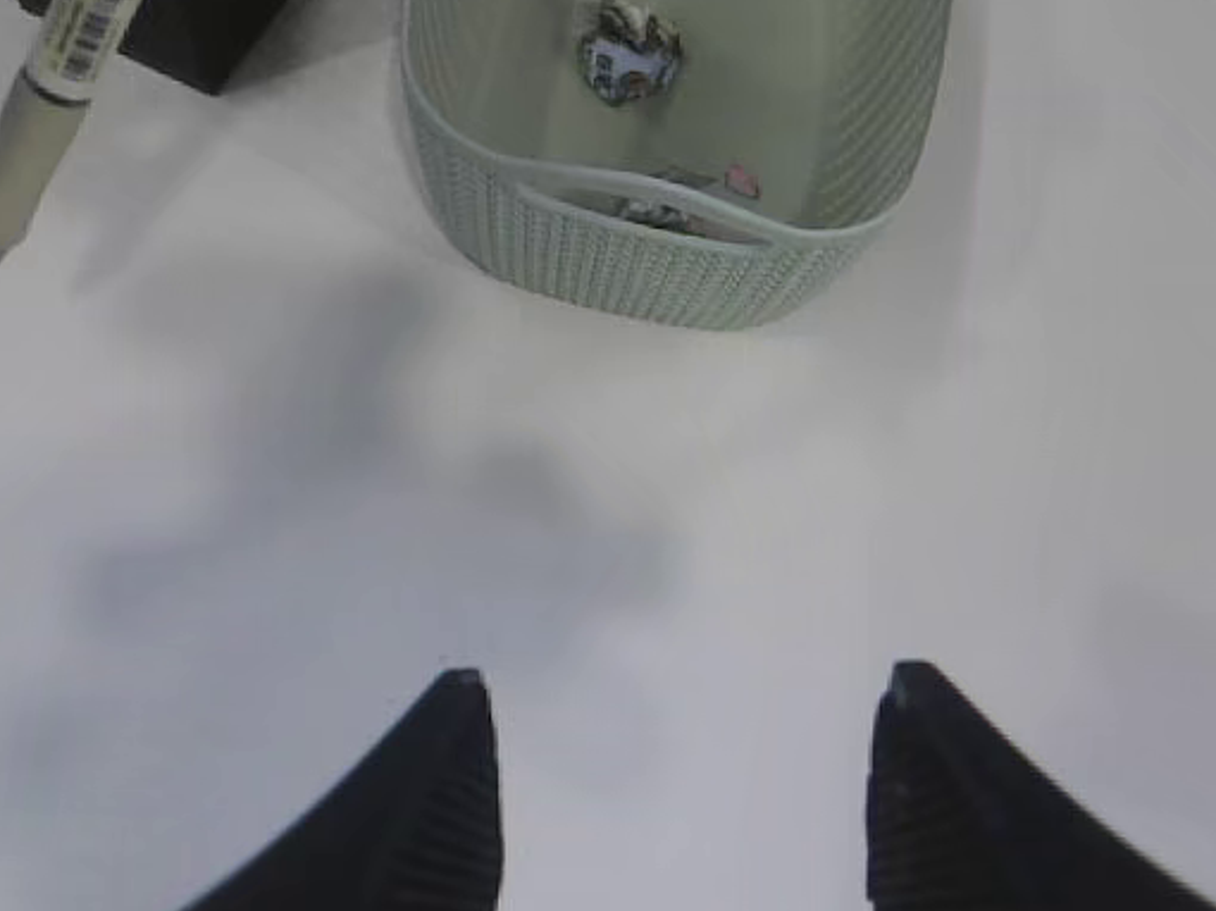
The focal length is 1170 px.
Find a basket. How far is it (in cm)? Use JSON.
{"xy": [807, 87], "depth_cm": 44.4}
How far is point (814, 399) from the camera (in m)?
0.400
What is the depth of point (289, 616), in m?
0.342
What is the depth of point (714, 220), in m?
0.309
